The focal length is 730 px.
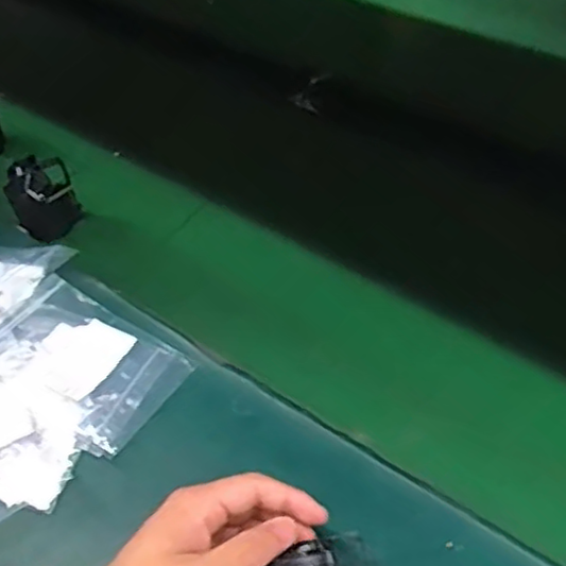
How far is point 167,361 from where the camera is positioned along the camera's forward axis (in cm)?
55.7

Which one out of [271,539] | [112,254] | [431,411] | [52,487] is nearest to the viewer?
[271,539]

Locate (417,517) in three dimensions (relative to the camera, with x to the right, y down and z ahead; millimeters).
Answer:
(83, 144, 449)

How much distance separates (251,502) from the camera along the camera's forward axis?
414 mm

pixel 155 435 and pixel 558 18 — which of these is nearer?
pixel 155 435

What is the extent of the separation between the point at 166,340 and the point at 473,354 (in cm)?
23.4

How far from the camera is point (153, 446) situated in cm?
50.6

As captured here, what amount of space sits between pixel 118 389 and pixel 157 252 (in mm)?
148

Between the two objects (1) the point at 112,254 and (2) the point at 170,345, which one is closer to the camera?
(2) the point at 170,345

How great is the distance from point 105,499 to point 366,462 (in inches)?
6.92

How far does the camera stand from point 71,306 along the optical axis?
584 millimetres

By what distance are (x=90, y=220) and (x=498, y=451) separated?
0.403m

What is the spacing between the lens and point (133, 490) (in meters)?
0.487

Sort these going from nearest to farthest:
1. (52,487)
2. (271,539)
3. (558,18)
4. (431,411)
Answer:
(271,539) < (52,487) < (431,411) < (558,18)

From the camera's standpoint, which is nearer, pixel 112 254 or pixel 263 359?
pixel 263 359

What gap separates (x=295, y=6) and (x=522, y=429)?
105.2 centimetres

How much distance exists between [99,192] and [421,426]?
1.149ft

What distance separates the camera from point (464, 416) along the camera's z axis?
52.7 centimetres

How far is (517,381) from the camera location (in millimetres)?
529

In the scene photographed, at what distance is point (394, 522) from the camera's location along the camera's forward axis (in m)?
0.454

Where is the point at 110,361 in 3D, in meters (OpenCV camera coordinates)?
(-0.131, 0.060, 0.553)

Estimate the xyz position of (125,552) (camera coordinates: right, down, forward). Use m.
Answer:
(-0.084, 0.145, 0.386)

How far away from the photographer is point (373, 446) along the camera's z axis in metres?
0.500
